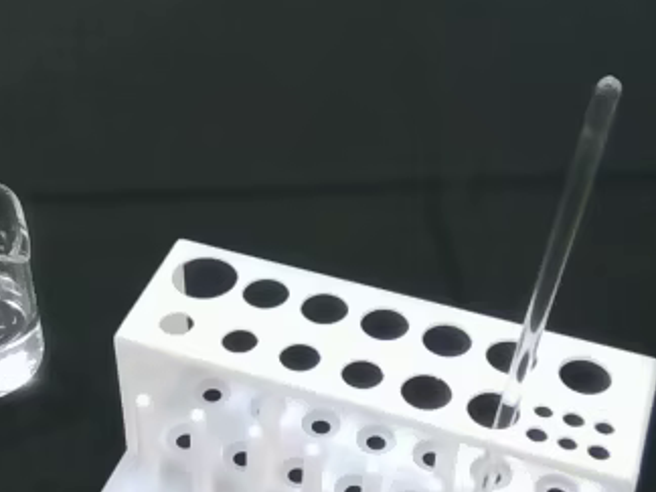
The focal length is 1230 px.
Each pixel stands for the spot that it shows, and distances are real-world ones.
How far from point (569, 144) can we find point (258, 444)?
1.184 ft

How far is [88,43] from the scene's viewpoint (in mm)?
880

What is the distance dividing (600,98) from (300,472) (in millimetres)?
260

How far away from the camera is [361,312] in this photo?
21.96 inches

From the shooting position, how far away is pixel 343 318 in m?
0.55

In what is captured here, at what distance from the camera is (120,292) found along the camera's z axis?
27.16 inches

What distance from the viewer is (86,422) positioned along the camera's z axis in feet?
2.03

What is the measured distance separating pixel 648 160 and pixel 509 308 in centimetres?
17.0

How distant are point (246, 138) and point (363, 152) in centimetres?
7.7

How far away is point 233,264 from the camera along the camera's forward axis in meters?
0.58

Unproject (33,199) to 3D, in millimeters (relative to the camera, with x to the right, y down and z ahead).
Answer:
(-180, -29, 748)

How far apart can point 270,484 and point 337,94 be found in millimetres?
345

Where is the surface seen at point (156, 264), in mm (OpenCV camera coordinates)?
(-98, 11, 707)

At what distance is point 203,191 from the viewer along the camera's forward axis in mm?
758

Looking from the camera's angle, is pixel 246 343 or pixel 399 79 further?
pixel 399 79

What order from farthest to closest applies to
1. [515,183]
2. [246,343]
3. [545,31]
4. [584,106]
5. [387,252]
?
[545,31]
[584,106]
[515,183]
[387,252]
[246,343]

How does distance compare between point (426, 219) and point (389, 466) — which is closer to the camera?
point (389, 466)

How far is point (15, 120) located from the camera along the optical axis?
0.81 metres

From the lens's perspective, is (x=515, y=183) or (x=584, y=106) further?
(x=584, y=106)

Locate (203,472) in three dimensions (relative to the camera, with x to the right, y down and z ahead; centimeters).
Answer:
(-5.6, 10.3, 55.8)

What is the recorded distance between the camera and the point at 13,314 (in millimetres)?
608

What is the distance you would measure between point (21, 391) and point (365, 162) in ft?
0.88

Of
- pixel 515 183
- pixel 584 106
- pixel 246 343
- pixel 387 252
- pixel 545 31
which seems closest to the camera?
pixel 246 343
